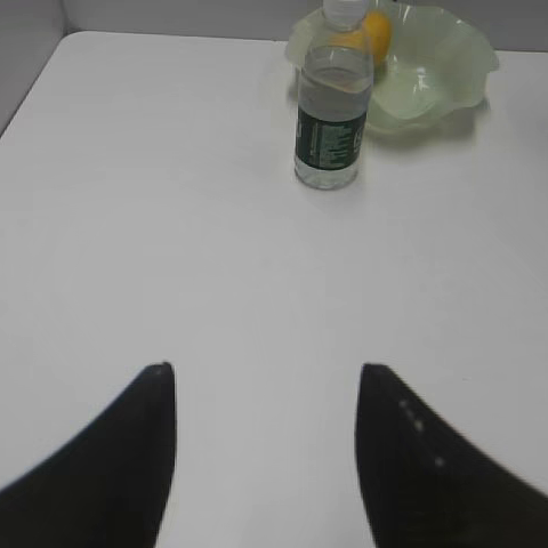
| the bottle left or right of hand | Right |
| gripper-frame up/down to the bottle | Up: 4.7 cm |
| the bottle forward separation from fingertips along the tool axis | 35.7 cm |
